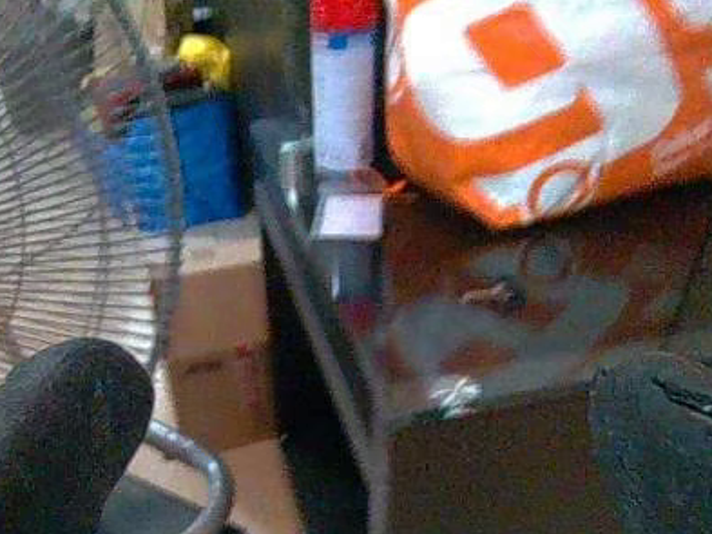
Looking at the point at [261, 420] and the keys at [499, 292], what sits nearer the lens is the keys at [499, 292].
The camera is separated from the point at [8, 317] by 0.370 m.
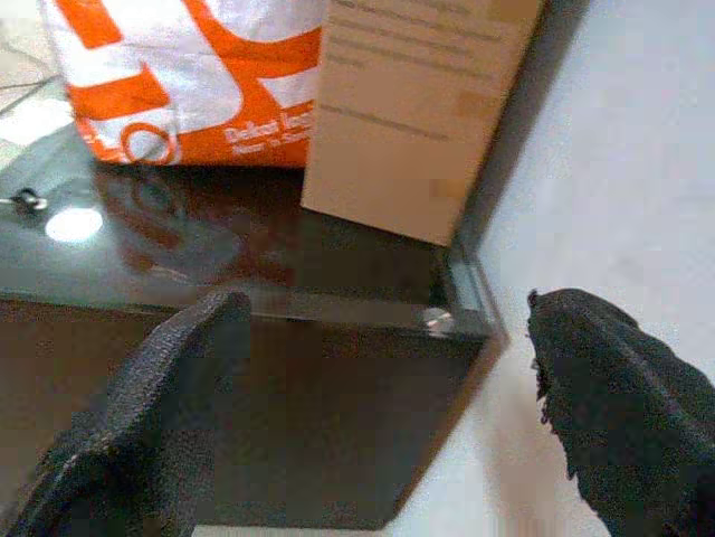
Looking at the keys at [26, 201] and the point at [689, 486], what sits nearer the lens is the point at [689, 486].
The camera is separated from the point at [143, 148] by 0.500 m.
